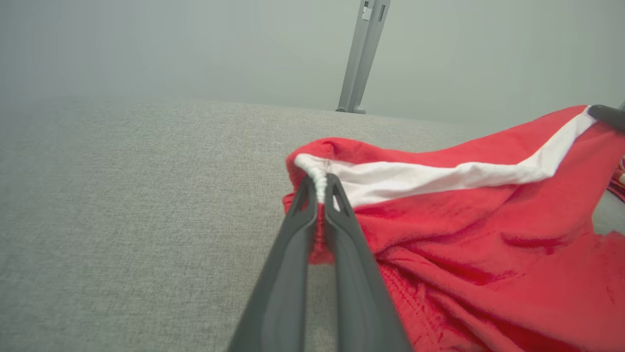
camera-to-point (295, 55) distance: 58.0 centimetres
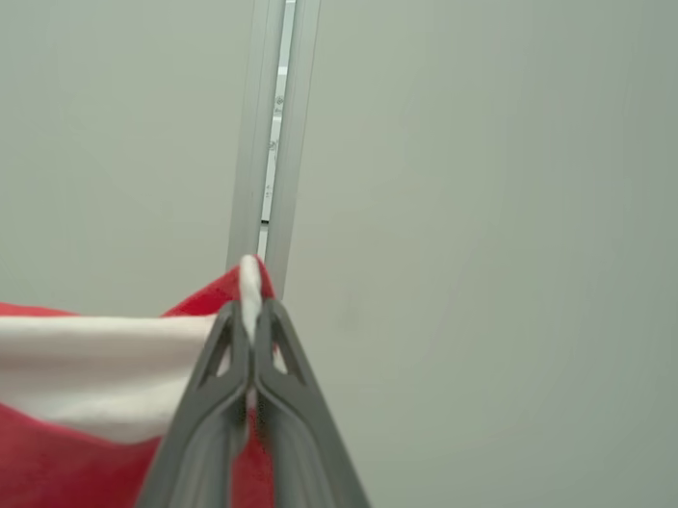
camera-to-point (393, 328) distance: 46.7 centimetres
